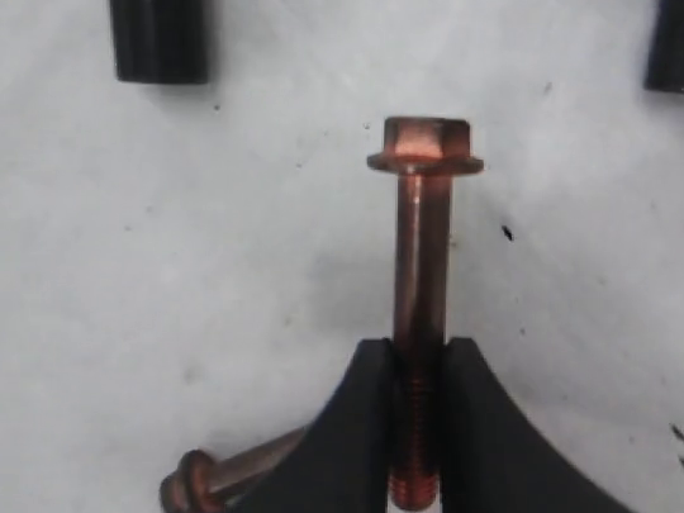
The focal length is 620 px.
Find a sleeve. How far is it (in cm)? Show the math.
Location: (156, 10)
Opposite edges: (111, 18), (205, 12)
Apparent size = √((205 − 111)² + (18 − 12)²) = 94 px
Actual size ≈ 1.9 cm
Depth = focal length × actual size ÷ apparent size = 620 × 1.9 ÷ 94 = 12.5 cm
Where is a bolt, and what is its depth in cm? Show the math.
Location: (419, 251)
Opposite edges: (425, 118), (425, 508)
Apparent size = 508 − 118 = 390 px
Actual size ≈ 7.0 cm
Depth = focal length × actual size ÷ apparent size = 620 × 7.0 ÷ 390 = 11.1 cm
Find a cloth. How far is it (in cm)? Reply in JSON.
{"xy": [253, 264], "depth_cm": 15.9}
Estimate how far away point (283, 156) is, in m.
0.151
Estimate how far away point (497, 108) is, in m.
0.147
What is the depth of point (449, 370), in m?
0.108
